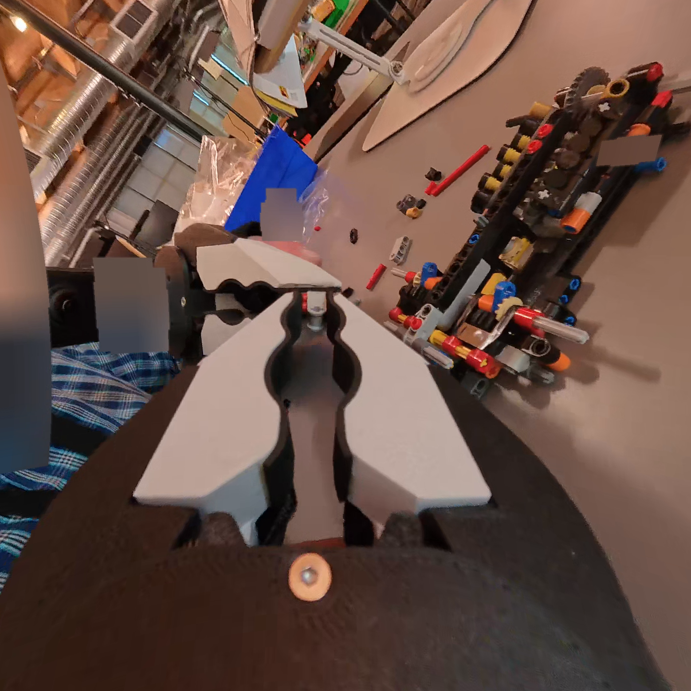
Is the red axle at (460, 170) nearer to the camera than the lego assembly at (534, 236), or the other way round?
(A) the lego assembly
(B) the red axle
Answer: A
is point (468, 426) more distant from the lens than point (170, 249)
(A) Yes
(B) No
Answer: B
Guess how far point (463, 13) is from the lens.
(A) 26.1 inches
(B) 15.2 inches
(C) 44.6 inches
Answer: B
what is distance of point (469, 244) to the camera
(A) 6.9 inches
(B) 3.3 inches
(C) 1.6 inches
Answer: A
